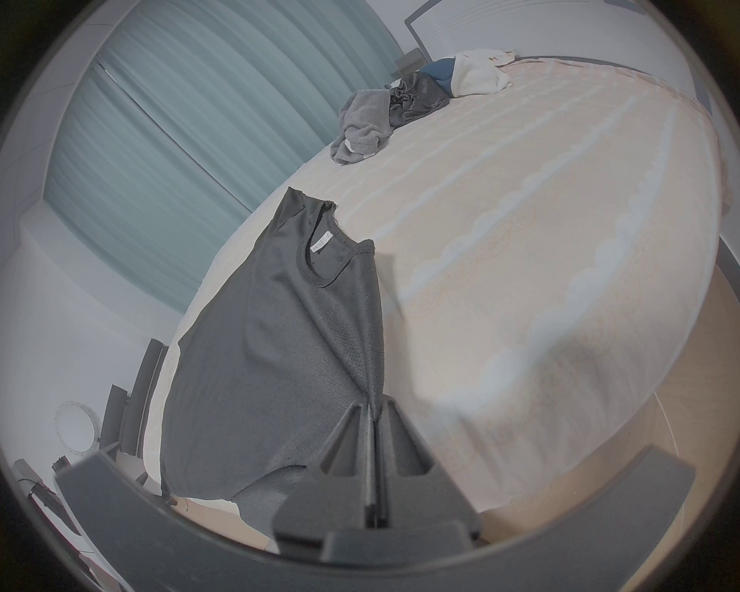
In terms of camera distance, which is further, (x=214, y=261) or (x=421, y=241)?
(x=214, y=261)

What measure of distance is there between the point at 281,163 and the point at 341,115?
1165 millimetres

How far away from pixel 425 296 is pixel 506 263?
5.3 cm

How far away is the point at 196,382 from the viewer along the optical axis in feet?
0.785

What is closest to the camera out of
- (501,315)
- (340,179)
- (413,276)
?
(501,315)

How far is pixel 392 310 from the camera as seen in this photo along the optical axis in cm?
13.2

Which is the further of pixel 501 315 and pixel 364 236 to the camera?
pixel 364 236

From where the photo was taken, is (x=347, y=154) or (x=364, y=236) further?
(x=347, y=154)

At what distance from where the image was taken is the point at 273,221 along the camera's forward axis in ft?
1.337

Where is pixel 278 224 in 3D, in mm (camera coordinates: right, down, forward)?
(-194, -154, 390)

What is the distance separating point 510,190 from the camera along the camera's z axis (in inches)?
4.90

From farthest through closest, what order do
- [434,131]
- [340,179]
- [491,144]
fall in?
[340,179] → [434,131] → [491,144]

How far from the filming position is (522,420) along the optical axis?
0.211 ft

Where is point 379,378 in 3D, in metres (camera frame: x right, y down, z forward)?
(0.005, 0.043, 0.100)

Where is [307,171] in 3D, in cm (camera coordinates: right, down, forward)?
(-25.3, -51.0, 71.5)

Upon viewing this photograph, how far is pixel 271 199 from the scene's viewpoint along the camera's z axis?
34.92 inches

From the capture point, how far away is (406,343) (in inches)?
4.48

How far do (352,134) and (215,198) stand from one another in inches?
61.61

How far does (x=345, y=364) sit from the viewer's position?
0.122 metres

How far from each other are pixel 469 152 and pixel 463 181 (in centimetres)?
6.4

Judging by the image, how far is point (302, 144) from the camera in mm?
1178

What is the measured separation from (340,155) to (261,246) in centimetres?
26.5

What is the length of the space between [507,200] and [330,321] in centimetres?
16.2
